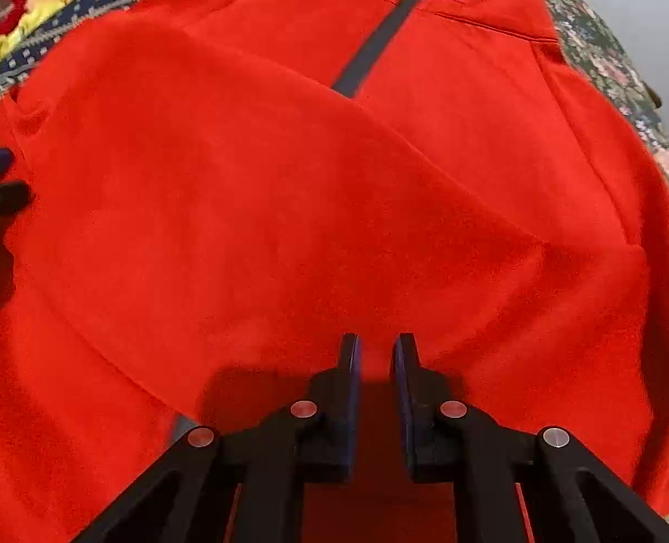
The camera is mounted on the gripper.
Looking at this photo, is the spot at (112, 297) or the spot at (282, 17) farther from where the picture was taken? The spot at (282, 17)
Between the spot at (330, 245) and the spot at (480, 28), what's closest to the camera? The spot at (330, 245)
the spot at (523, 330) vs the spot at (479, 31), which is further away The spot at (479, 31)
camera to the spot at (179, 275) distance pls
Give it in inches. Roughly 4.4 in
